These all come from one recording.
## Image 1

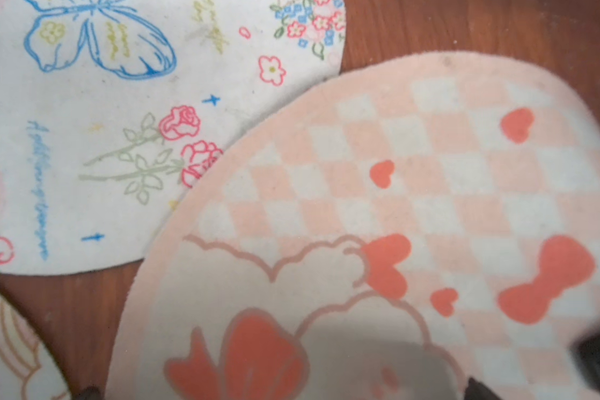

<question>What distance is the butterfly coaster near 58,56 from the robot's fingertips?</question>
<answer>4.8 inches</answer>
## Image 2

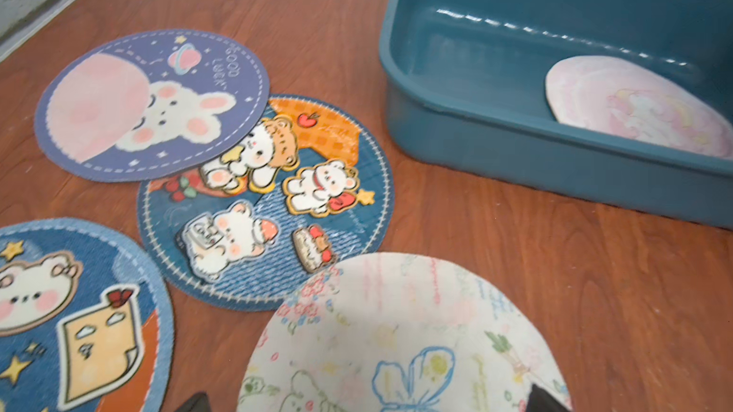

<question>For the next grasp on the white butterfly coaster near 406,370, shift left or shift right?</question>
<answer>Right</answer>
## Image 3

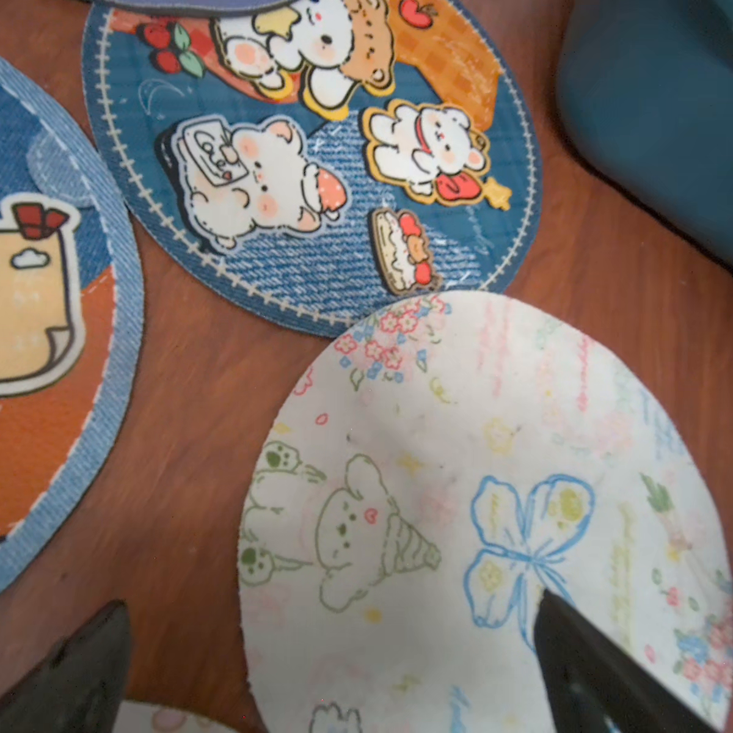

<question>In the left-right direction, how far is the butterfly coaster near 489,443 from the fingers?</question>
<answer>Right: 2.0 inches</answer>
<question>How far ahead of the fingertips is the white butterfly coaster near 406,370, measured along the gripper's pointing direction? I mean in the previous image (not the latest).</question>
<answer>2.5 inches</answer>
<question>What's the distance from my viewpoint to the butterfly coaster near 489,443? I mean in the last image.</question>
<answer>5.6 inches</answer>
